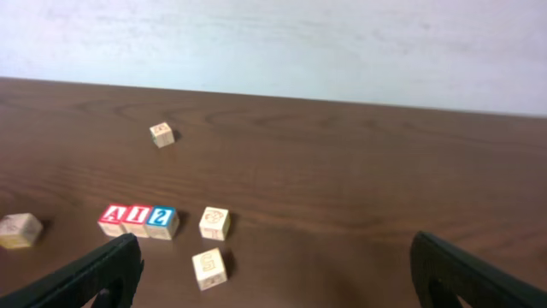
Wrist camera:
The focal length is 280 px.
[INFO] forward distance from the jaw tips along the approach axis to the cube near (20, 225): 200 millimeters
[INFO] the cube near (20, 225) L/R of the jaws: left
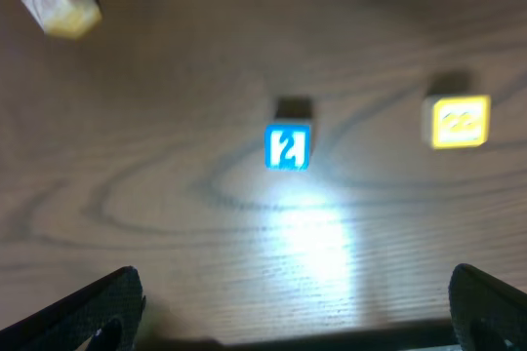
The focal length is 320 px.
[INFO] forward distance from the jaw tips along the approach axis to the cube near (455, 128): 116 millimeters
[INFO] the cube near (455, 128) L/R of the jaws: right
